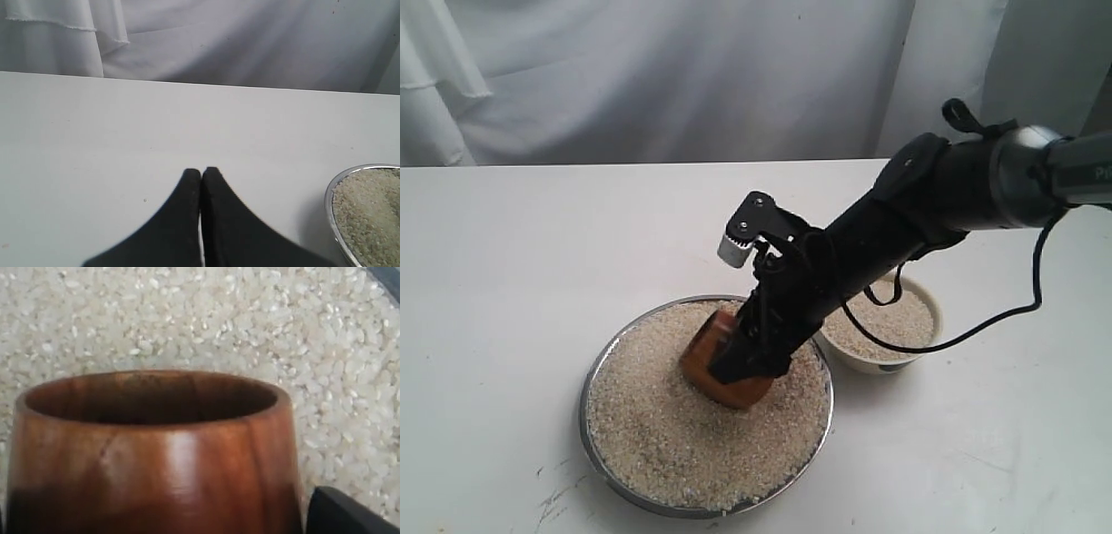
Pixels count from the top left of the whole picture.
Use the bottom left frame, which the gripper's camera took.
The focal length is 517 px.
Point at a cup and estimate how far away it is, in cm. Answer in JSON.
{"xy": [153, 499], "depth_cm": 9.1}
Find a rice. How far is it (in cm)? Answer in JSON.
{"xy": [158, 287], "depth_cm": 17.3}
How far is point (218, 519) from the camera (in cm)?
9.3
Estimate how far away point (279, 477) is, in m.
0.103
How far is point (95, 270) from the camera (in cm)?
17.8
